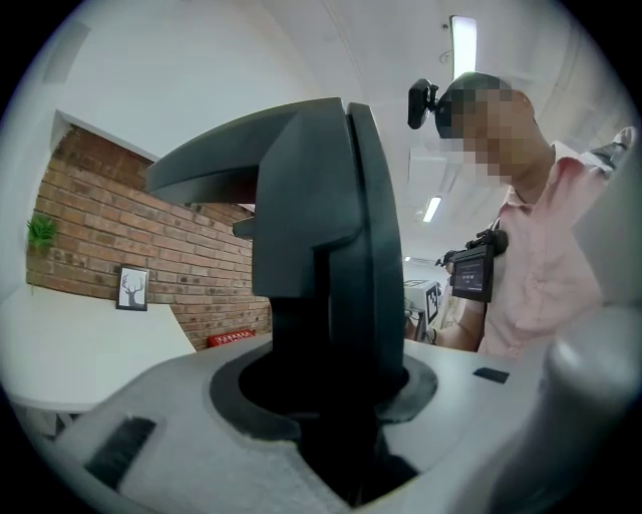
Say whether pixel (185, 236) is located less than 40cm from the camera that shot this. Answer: No.
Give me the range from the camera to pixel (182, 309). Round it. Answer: 66cm.
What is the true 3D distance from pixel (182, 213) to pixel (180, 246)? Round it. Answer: 18cm.
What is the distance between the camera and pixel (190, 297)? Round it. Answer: 71cm.
